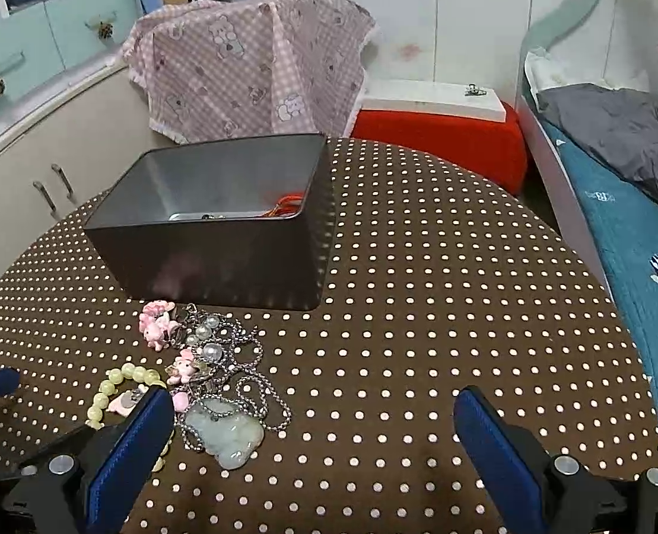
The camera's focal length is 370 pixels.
(1) Estimate the distance from the camera to the red stool at pixel (437, 138). Use a full sentence.
Solution: The estimated depth of the red stool at pixel (437, 138) from the camera is 1.286 metres.
(2) how far apart the pink checked cloth at pixel (256, 62) and the pale jade pendant at pixel (228, 432)
Use a full sentence.
Solution: The distance separating the pink checked cloth at pixel (256, 62) and the pale jade pendant at pixel (228, 432) is roughly 0.943 metres.
(3) How far off is the pale jade pendant at pixel (228, 432) from whoever took this picture? Use a full sentence.
Solution: The z-distance from the camera to the pale jade pendant at pixel (228, 432) is 0.157 metres.
(4) Along the viewing direction, how far away is the pink checked cloth at pixel (256, 62)? Use a full sentence.
Solution: The pink checked cloth at pixel (256, 62) is at a depth of 0.850 metres.
(5) the depth at the surface at (483, 21)? Use a full sentence.
Solution: The range from the camera to the surface at (483, 21) is 1.174 metres.
(6) Checking: how far is the box at pixel (225, 224) from the red stool at pixel (437, 138)? Use a full sentence.
Solution: A string stretched from the box at pixel (225, 224) to the red stool at pixel (437, 138) would measure 1.290 metres.
(7) Has the surface at (88, 367) got more than 0.26 metres of space between it and the camera? Write 1 for yes and 0 for no.
Solution: 0
